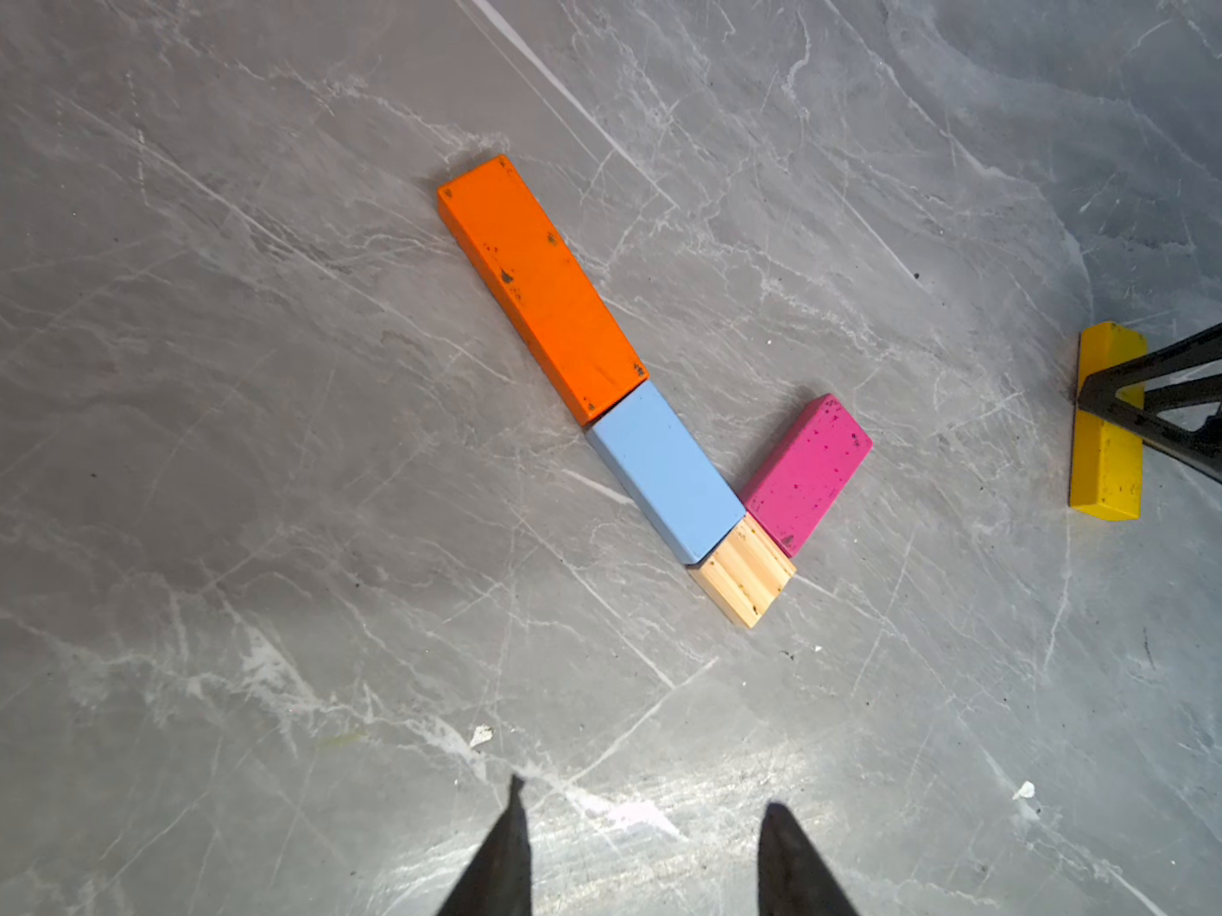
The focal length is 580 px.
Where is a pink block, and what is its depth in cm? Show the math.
Location: (807, 471)
Opposite edges: (764, 530), (850, 413)
Span in the image = sqrt((850 - 764)^2 + (530 - 413)^2) = 145 px
True span ≈ 6.0 cm
Depth = focal length * true span / span in the image = 580 * 6.0 / 145 = 24.0 cm
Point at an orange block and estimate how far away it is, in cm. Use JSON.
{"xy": [543, 287], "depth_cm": 20.3}
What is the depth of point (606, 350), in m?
0.21
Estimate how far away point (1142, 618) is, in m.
0.30
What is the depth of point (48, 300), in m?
0.17
